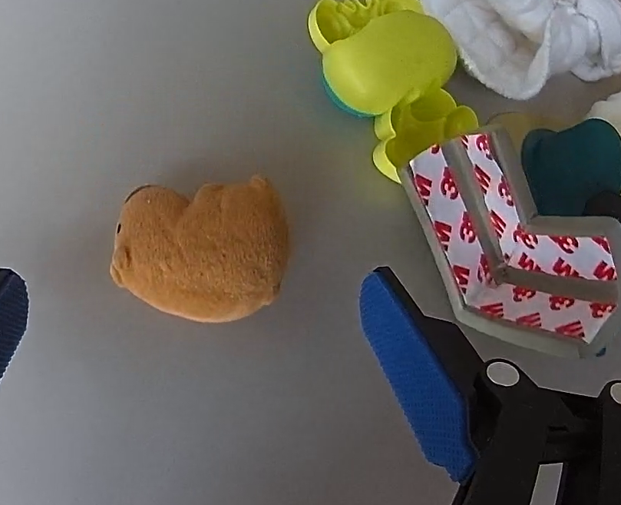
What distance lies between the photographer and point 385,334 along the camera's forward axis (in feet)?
0.35

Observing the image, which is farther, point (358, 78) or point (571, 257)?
point (358, 78)

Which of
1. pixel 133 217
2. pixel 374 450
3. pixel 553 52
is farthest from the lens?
pixel 553 52

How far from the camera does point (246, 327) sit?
0.13 m

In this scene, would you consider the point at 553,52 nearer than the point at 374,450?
No

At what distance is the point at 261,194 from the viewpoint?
0.385ft

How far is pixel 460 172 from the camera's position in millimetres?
141

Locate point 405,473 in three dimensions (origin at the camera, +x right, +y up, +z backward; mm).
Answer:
(32, -68, -132)

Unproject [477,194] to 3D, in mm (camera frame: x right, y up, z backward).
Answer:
(52, 16, -141)

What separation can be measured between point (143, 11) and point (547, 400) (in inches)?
7.06

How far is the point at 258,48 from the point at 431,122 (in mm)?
70

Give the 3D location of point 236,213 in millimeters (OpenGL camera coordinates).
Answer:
(-18, 9, -113)

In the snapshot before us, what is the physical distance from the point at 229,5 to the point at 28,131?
94 mm

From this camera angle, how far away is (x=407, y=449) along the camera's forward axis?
13.5 centimetres

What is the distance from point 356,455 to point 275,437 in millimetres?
25

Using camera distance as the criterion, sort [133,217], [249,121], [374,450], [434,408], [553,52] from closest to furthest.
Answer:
[434,408], [133,217], [374,450], [249,121], [553,52]

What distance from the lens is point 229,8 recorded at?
0.552 feet

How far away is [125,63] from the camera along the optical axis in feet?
0.48

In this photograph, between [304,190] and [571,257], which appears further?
[304,190]

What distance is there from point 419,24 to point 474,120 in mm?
40

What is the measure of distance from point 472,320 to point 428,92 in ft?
0.25

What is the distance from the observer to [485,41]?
174 millimetres

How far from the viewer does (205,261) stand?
108 mm
